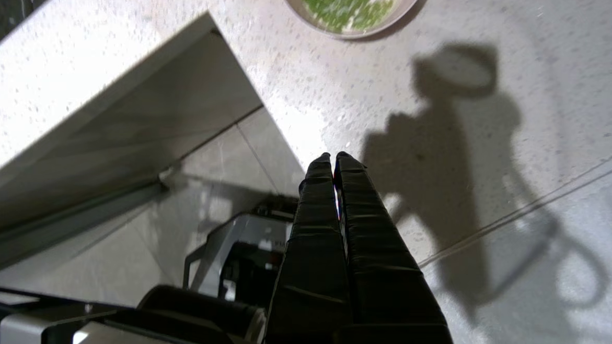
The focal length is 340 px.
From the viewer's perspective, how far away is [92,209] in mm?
969

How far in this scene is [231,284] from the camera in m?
1.11

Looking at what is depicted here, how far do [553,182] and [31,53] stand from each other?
1.719 ft

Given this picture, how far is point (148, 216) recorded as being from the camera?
141.2cm

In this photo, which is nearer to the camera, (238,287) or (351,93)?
(351,93)

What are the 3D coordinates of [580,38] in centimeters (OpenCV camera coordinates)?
(21.5, -10.5, 26.3)

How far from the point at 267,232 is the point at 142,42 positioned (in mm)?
764

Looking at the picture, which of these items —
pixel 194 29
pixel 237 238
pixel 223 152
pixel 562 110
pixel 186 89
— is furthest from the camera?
pixel 223 152

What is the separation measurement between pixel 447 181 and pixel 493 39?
123 mm

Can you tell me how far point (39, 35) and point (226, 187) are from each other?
38.15 inches

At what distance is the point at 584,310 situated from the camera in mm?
291

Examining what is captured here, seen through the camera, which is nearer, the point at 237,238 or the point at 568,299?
the point at 568,299

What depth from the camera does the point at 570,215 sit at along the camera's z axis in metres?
0.28

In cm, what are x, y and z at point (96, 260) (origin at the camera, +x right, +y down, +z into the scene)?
(-95.8, 40.5, 153.8)

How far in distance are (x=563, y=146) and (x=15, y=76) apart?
54.2 centimetres

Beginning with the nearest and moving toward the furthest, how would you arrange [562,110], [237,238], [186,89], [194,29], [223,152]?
[562,110] → [194,29] → [186,89] → [237,238] → [223,152]

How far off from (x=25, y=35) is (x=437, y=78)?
1.361 feet

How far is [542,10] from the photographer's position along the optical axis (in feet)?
0.87

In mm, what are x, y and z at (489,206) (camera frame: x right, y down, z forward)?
(163, 31, 297)

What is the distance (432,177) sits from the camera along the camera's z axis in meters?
0.30

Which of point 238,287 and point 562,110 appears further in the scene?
point 238,287

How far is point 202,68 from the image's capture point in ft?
1.49

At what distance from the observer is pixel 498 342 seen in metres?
0.31
